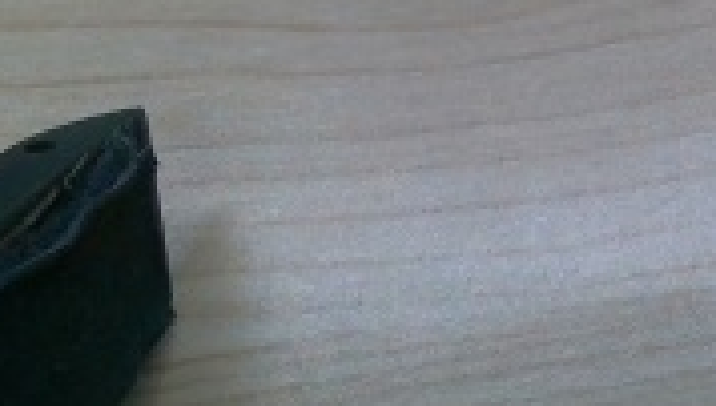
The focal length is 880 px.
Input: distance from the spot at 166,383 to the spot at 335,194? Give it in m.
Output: Estimated: 0.029 m.
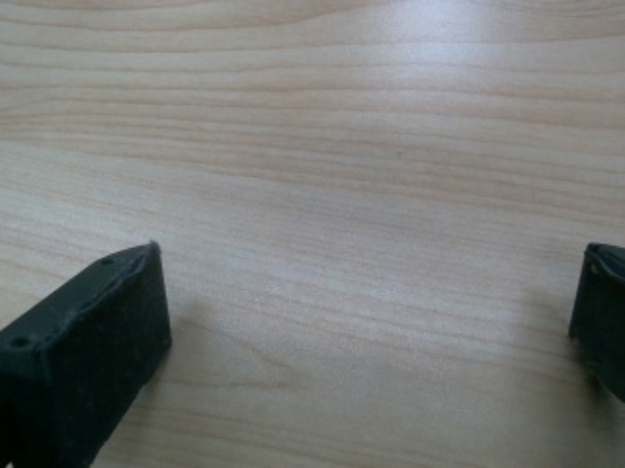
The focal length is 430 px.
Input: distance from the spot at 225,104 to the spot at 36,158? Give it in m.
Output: Estimated: 0.056 m.
